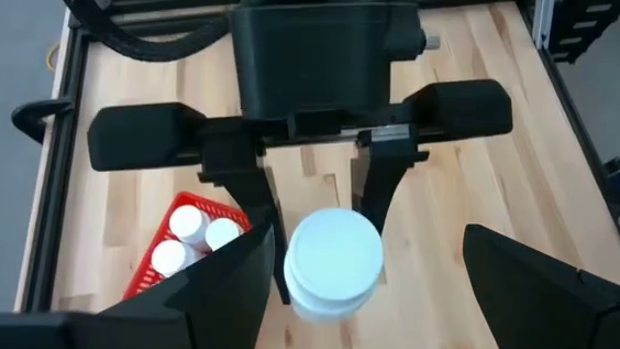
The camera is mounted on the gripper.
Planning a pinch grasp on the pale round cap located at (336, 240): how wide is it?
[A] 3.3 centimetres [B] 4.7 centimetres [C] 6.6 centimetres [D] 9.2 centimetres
A
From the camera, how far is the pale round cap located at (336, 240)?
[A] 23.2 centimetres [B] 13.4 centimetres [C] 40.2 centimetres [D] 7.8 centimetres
B
